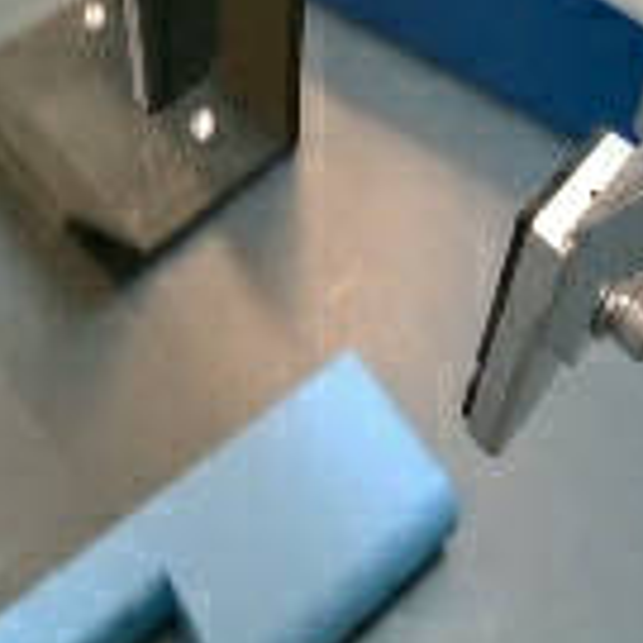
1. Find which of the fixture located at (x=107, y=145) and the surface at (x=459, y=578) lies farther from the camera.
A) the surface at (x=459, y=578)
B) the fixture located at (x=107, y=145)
B) the fixture located at (x=107, y=145)
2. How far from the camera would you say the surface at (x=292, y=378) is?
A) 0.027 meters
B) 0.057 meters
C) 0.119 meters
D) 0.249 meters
D) 0.249 meters
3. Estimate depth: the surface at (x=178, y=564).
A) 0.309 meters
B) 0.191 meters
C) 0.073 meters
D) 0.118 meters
B) 0.191 meters
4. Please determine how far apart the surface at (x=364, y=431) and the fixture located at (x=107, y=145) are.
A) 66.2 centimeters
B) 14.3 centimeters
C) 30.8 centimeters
B) 14.3 centimeters
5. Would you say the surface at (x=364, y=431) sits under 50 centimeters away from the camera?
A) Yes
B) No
A) Yes
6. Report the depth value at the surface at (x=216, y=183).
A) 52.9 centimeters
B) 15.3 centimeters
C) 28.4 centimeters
C) 28.4 centimeters
